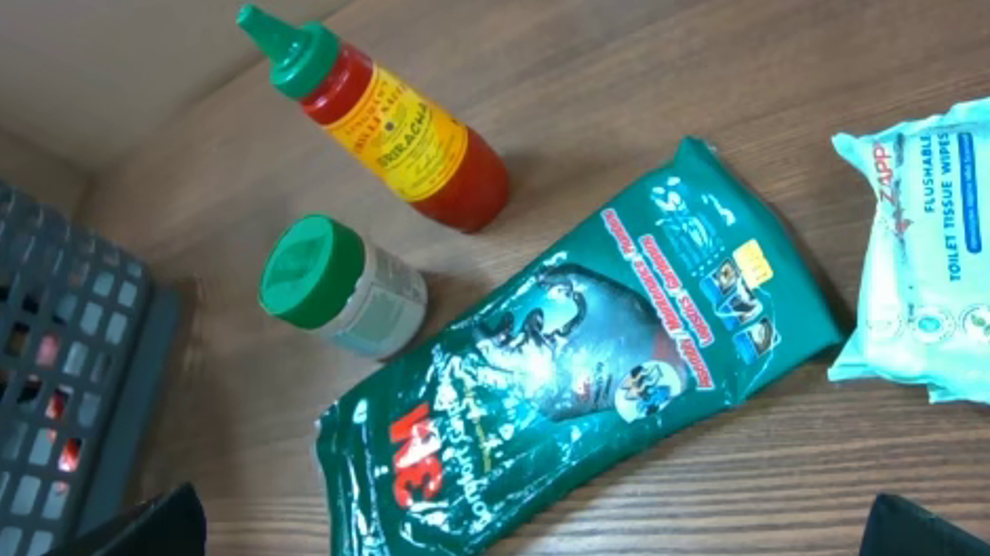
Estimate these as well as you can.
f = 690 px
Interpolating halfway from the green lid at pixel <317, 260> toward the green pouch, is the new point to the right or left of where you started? Right.
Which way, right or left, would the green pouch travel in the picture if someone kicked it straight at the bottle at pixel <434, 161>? Left.
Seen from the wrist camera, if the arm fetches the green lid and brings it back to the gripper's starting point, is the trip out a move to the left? Yes.
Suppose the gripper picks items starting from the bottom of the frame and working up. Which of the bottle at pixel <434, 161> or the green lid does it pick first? The green lid.
